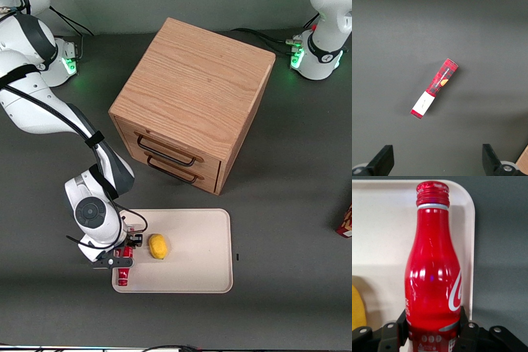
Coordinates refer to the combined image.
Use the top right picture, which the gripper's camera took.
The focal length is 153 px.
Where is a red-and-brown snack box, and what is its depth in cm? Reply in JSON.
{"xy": [434, 88], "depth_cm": 47.6}
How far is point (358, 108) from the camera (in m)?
0.569
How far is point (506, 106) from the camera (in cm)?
57.9
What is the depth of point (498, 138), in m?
0.615
